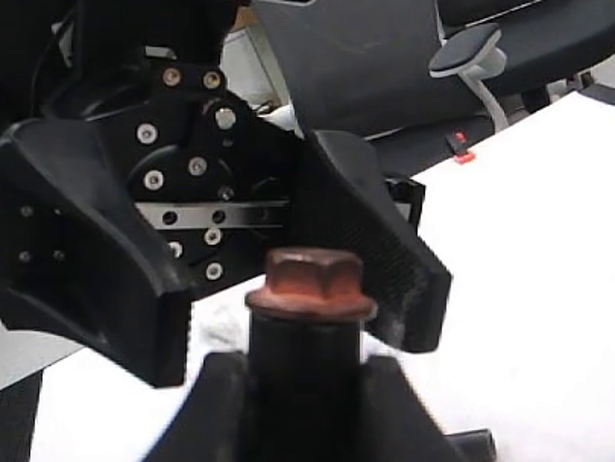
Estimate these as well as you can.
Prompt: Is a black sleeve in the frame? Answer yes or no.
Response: yes

